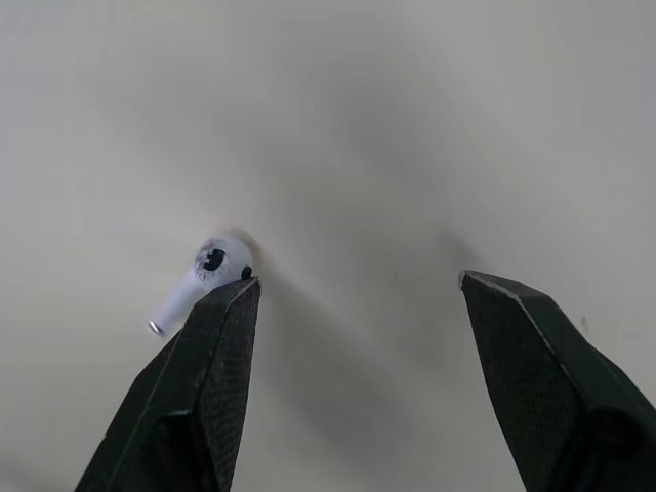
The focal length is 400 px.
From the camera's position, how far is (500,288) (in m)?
0.08

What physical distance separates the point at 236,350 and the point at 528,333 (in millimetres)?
54

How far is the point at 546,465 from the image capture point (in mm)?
65

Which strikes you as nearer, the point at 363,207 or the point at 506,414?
the point at 506,414

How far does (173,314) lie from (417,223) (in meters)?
0.07

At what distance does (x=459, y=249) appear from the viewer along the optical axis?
0.385 feet

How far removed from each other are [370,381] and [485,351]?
3.9cm

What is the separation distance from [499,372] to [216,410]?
0.180 ft

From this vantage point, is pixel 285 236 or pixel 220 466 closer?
pixel 220 466

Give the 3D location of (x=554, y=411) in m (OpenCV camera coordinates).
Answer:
(0.036, 0.026, 0.064)

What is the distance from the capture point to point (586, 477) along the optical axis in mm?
61

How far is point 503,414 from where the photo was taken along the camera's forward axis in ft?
0.26

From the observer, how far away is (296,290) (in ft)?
0.37

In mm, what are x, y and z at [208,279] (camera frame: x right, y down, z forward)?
(-32, 8, 105)

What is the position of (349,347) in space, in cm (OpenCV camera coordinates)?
(0.6, 2.9, 11.7)

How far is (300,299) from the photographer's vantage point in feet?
0.38

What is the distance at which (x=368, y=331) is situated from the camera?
4.62 inches

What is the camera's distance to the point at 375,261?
0.381ft

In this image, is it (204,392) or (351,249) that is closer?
(204,392)

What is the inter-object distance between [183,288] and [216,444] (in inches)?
2.03
